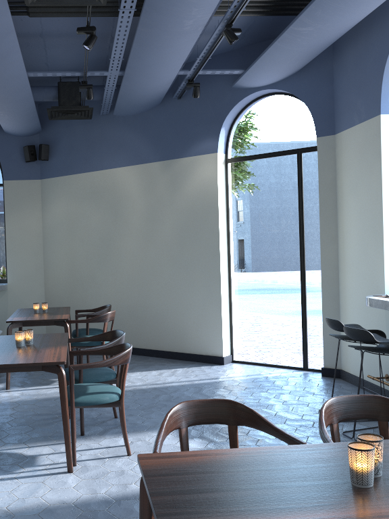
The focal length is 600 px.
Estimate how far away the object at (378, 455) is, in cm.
191.9
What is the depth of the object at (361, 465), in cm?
184.2
